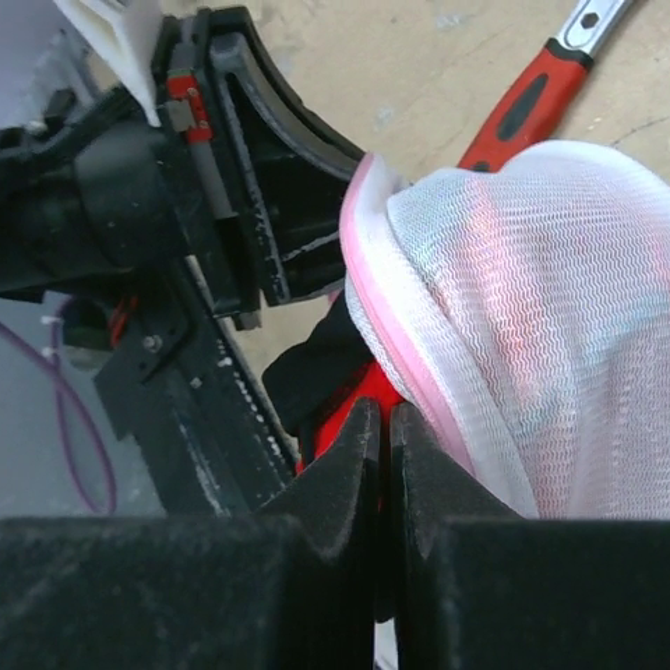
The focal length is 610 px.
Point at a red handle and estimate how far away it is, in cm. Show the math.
Location: (522, 122)
Opposite edges: (504, 96), (553, 131)
Span in the image = √((553 - 504)² + (131 - 96)²) = 60 px
Physical span ≈ 3.3 cm
Depth = focal length × physical span / span in the image = 610 × 3.3 / 60 = 33.5 cm
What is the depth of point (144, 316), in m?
0.470
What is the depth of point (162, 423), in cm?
44.7
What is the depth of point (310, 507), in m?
0.080
